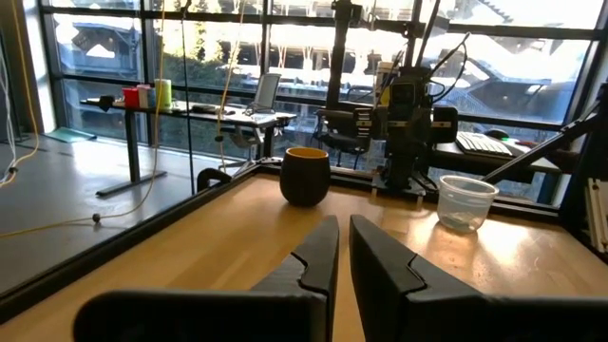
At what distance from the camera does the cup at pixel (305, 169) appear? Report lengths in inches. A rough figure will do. 23 in.
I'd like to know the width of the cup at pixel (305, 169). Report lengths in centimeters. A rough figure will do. Just about 10 cm.
